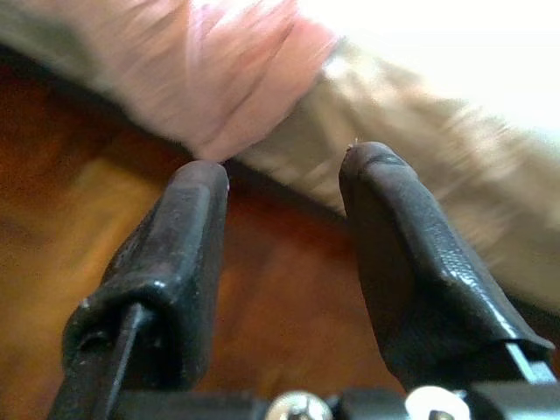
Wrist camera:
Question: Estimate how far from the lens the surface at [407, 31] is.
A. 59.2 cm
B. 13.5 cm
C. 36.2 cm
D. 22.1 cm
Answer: C

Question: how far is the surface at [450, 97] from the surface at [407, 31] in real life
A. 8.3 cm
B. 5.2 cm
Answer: A

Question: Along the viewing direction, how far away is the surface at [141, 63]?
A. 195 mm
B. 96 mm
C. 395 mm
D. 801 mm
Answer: C

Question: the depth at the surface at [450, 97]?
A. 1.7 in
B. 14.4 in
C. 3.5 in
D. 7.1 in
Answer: B

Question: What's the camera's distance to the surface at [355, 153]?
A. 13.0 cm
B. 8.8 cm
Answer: B

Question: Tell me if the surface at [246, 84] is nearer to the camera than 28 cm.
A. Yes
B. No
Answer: B

